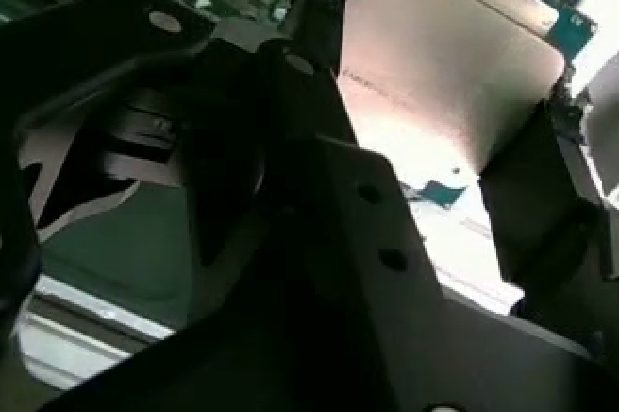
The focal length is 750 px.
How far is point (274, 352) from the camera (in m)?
0.072
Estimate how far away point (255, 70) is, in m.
0.108
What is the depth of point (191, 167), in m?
0.107
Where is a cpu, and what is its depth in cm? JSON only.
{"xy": [451, 44], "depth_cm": 14.0}
